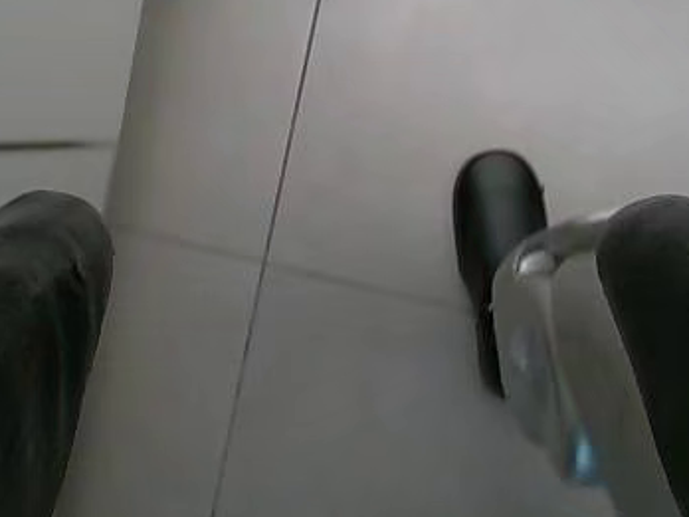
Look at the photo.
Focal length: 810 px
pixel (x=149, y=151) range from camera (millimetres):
669
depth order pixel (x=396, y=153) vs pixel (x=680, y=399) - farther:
pixel (x=396, y=153)
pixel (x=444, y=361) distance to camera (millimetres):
673
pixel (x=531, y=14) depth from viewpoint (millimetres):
618
